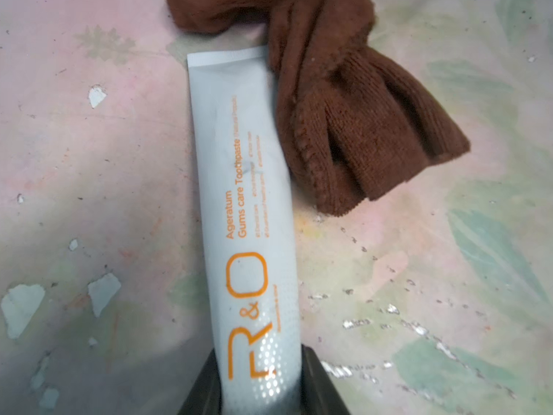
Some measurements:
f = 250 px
Versus the white toothpaste tube at pixel (245, 189), is the brown cloth at pixel (347, 110) further right or further left in the image?
right
In image coordinates, must the brown cloth at pixel (347, 110) move up or down to reach the white toothpaste tube at pixel (245, 189)?
down
